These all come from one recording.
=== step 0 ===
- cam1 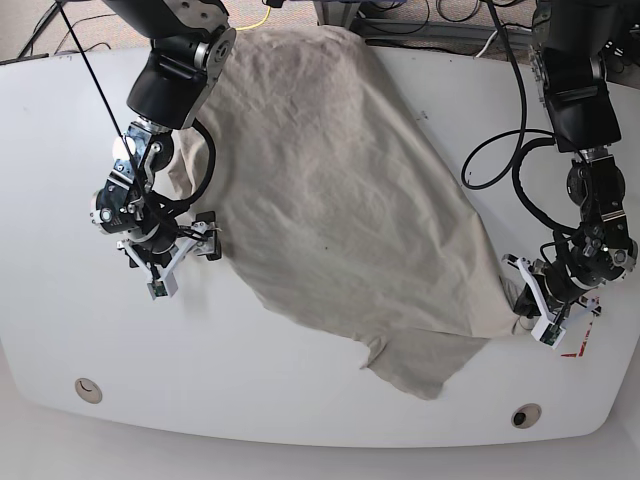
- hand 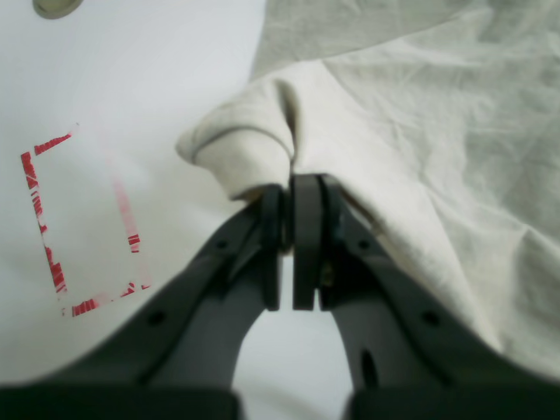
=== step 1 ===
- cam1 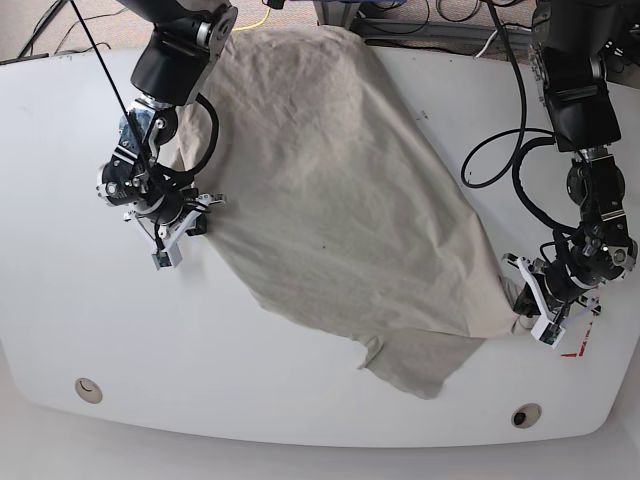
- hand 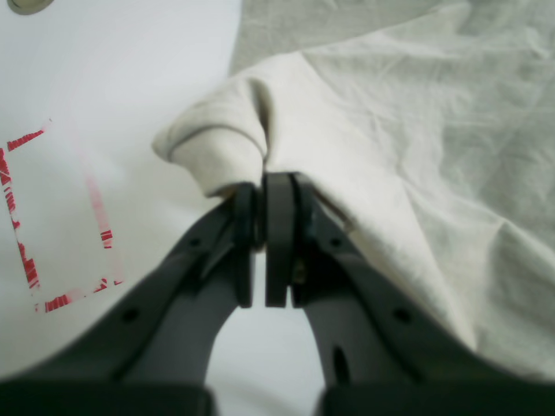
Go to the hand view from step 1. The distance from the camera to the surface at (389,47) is 8.6 in.
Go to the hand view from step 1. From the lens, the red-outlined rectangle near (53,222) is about 10.4 in away.
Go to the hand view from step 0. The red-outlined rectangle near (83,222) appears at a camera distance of 11.1 in.
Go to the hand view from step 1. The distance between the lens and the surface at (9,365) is 10.0 in.
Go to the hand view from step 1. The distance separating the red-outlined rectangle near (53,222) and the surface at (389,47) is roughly 11.8 in.
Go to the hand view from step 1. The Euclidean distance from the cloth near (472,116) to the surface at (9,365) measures 15.9 in.
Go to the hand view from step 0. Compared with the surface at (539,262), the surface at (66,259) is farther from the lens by 4.0 in.
